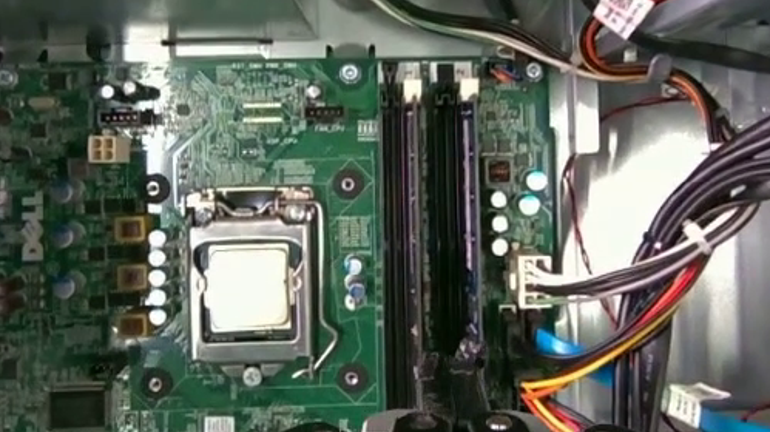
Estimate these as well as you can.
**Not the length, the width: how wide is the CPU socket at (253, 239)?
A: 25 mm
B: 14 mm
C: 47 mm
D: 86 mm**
C

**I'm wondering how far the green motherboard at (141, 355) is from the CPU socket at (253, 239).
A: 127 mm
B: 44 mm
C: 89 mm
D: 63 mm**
D

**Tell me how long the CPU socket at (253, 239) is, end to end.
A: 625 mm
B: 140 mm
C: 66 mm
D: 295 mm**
C

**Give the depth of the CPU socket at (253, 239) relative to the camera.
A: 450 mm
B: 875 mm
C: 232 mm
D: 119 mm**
C

